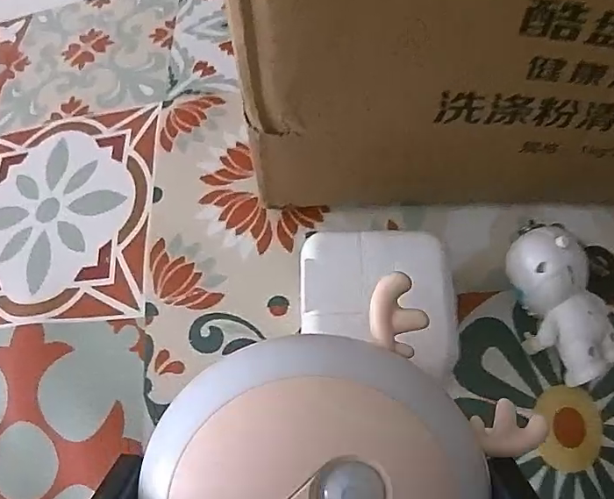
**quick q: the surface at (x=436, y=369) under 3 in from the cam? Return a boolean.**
false

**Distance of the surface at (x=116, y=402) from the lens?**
about 16.3 cm

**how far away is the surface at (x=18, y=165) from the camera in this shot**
about 21.2 cm

